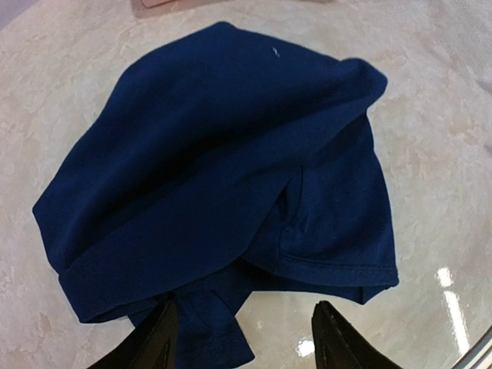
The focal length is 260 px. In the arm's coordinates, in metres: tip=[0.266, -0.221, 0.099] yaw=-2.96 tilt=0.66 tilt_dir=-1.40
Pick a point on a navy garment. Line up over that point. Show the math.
Navy garment: at (223, 161)
Spot straight below the gripper: (243, 282)
Gap right in the image ≈ -0.012 m
Gap up in the image ≈ 0.069 m
Image right, in the arm's axes = (cos(yaw), sin(yaw)) = (cos(-2.96), sin(-2.96)) = (-0.984, -0.181)
Image up, in the arm's axes = (-sin(yaw), cos(yaw)) = (0.181, -0.984)
Move = gap right · image right + gap up · image up = -0.012 · (-0.984, -0.181) + 0.069 · (0.181, -0.984) = (0.024, -0.066) m
Goal = tip + move = (0.266, -0.221) + (0.024, -0.066) = (0.290, -0.287) m
Length of the move = √(0.024² + (-0.066)²) = 0.070 m
Lined up to begin with (within 0.02 m)? 0.070 ≥ 0.02, so no
